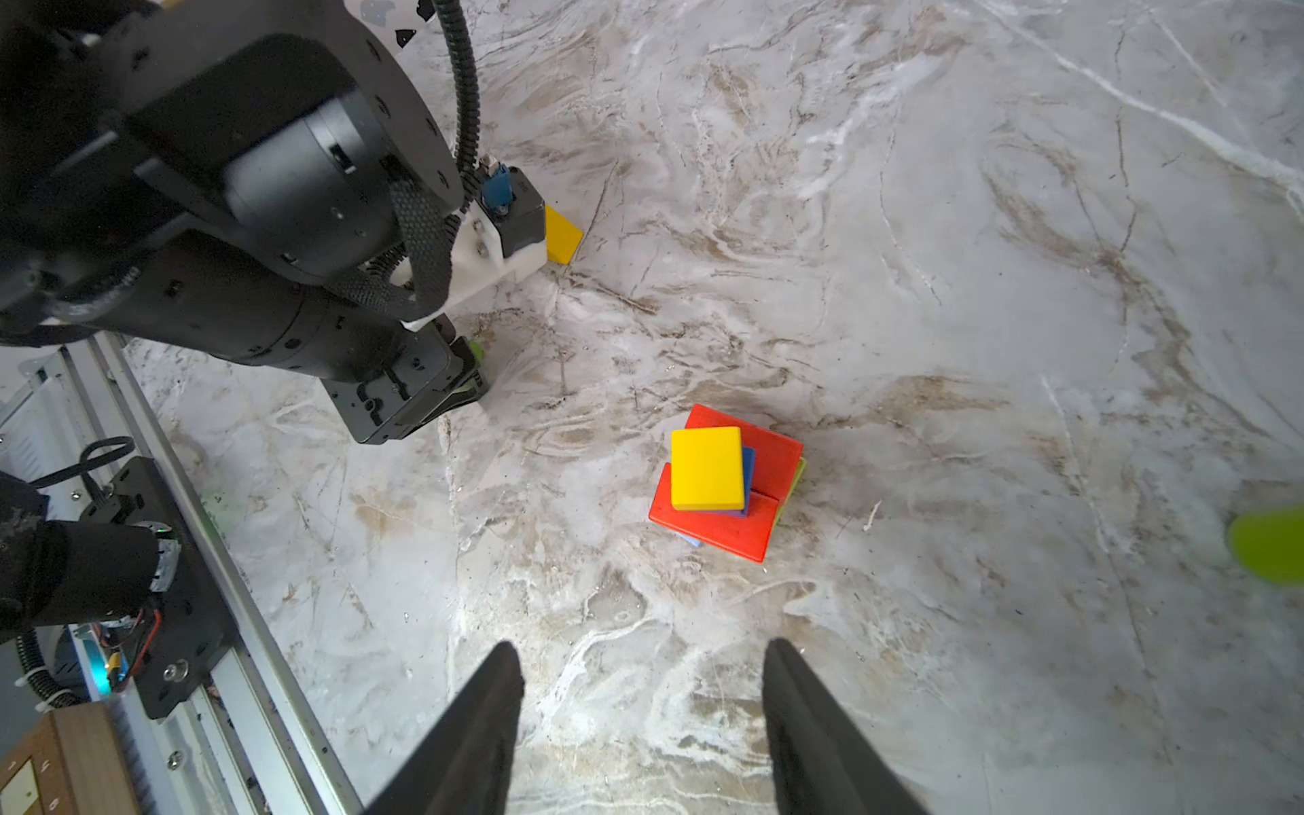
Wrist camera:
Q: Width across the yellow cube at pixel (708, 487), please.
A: 29 mm
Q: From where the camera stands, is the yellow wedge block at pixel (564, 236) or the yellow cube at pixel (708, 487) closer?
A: The yellow cube
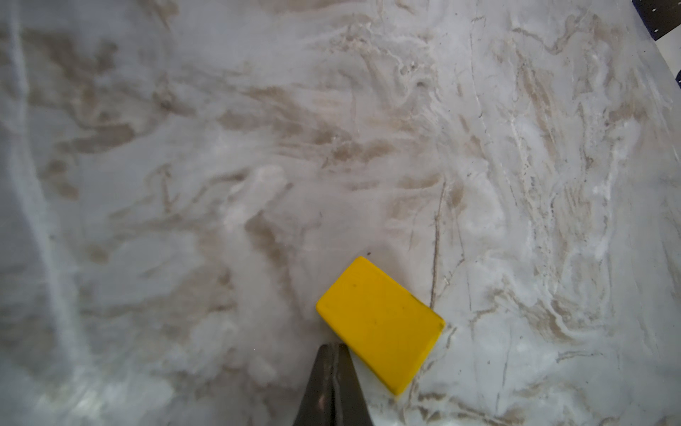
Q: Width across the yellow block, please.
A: 28 mm
